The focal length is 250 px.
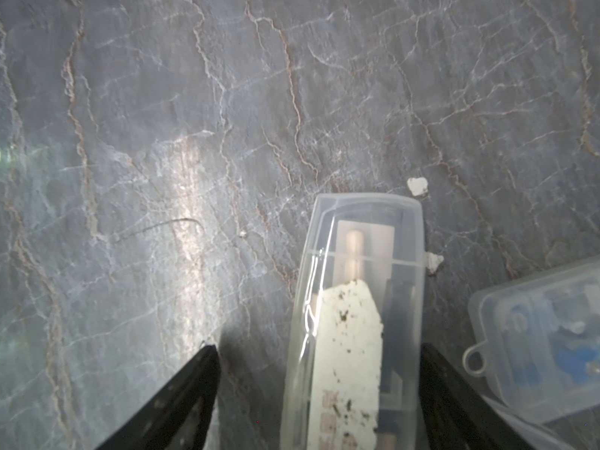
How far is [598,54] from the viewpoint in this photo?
0.370 ft

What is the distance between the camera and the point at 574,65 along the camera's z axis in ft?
0.369

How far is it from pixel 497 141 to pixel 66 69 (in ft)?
0.634

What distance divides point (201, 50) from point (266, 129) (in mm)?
46

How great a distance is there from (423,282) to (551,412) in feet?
0.228

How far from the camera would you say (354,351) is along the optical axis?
0.266 ft

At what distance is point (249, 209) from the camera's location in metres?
0.108

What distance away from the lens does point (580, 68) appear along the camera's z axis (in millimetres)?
112

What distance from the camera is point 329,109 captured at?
112mm

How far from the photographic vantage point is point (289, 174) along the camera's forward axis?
0.109 m

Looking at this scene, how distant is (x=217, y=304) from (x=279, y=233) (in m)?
0.036

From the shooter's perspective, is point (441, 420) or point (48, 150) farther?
point (48, 150)

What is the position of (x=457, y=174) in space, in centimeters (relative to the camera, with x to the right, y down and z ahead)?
(7.0, -2.1, 10.8)

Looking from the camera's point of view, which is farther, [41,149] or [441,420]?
[41,149]

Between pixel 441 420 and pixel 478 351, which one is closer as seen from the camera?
pixel 441 420

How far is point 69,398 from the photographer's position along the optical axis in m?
0.102

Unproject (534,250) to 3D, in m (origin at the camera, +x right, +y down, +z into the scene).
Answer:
(0.101, 0.010, 0.104)

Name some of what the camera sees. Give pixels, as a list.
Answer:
- clear plastic case (356, 311)
